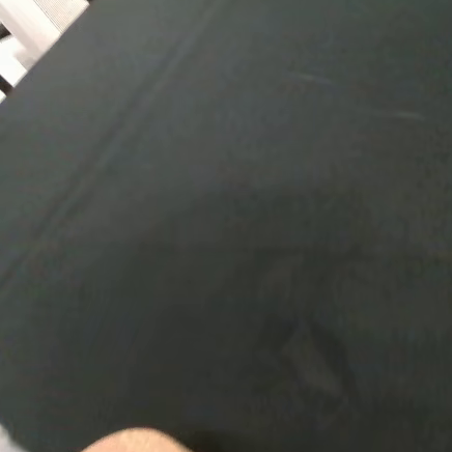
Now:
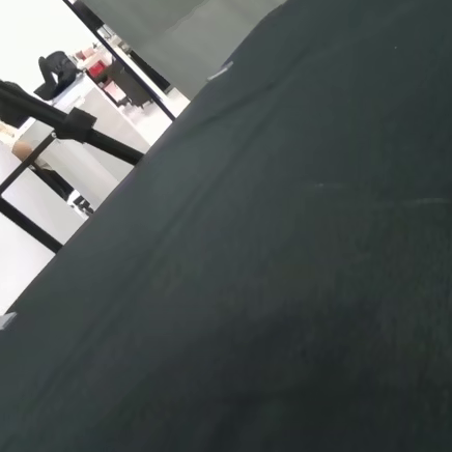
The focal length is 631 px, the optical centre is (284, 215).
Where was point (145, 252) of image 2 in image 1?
[128, 106]
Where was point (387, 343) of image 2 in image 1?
[375, 225]
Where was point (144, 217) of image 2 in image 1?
[117, 66]
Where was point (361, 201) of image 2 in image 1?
[350, 102]
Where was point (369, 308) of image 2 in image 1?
[360, 196]
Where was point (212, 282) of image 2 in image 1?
[208, 149]
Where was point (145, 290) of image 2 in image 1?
[136, 145]
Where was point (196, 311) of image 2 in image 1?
[197, 173]
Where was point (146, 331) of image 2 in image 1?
[147, 183]
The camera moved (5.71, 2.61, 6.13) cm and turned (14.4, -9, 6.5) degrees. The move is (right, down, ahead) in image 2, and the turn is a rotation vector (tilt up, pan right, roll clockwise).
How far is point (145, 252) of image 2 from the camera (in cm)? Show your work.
Same point in image 1: (128, 106)
Lens distortion: small
Without the rotation = (128, 106) rotated by (-14.4, 9, -6.5) degrees = (229, 279)
Shift in x = 229 − 145 = 84 px
Pixels from centre = 229 − 284 = -55 px
Depth = (focal length × move right − pixels from centre × move ahead) / shift = (631 × 5.71 − (-55) × 6.13) / 84 = (3603.01 − (-337.15)) / 84 = 3940.16 / 84 = 46.9 cm
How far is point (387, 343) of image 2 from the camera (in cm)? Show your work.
Same point in image 1: (375, 225)
Lens distortion: small
Without the rotation = (375, 225) rotated by (-14.4, 9, -6.5) degrees = (495, 374)
Shift in x = 495 − 387 = 108 px
Pixels from centre = 495 − 284 = 211 px
Depth = (focal length × move right − pixels from centre × move ahead) / shift = (631 × 5.71 − 211 × 6.13) / 108 = (3603.01 − 1293.43) / 108 = 2309.58 / 108 = 21.4 cm
